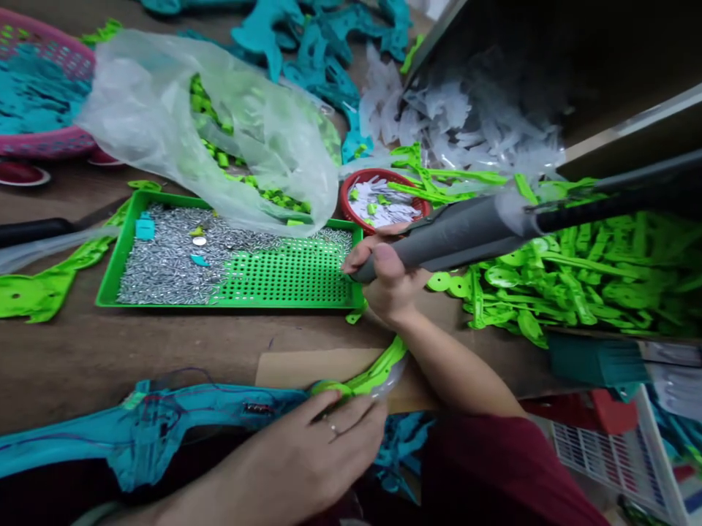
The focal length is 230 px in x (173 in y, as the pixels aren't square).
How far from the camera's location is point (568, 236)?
422 mm

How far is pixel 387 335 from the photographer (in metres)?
0.319

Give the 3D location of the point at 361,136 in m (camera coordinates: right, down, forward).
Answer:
(0.016, -0.278, 0.387)

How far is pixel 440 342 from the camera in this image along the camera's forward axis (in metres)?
0.250

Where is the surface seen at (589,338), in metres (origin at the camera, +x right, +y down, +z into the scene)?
(0.393, 0.166, 0.397)

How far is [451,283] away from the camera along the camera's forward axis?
1.236ft

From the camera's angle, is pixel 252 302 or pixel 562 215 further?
pixel 252 302

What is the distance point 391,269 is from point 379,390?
8.83 inches

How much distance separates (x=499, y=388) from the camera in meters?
0.267

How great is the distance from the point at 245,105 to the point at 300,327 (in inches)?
13.92

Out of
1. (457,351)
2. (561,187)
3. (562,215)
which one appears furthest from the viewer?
(561,187)

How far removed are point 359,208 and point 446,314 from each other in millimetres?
256

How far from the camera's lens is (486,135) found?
44.8 cm

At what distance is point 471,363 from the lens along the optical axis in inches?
10.30

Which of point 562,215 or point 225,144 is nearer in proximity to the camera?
point 562,215

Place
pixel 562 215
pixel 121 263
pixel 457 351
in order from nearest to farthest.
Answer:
pixel 562 215 < pixel 121 263 < pixel 457 351

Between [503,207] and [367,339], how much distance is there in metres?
0.262

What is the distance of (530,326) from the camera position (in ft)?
1.234

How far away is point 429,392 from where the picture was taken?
308 millimetres

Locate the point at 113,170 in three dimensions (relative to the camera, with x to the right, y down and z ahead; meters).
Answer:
(-0.264, -0.137, 0.244)

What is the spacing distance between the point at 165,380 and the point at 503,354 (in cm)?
46.7

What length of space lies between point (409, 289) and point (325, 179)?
0.538 ft
